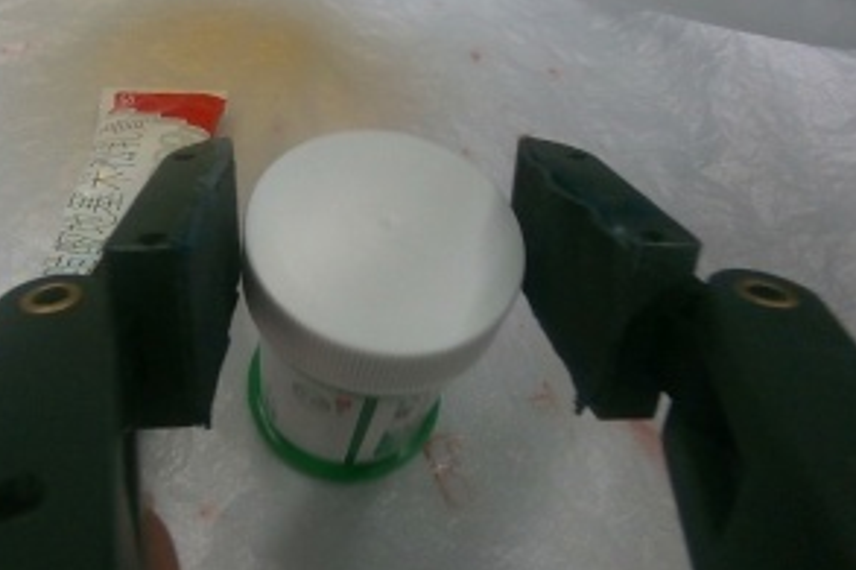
camera-to-white-capped jar distance: 3.1 inches
the white-capped jar - width: 1.3 inches
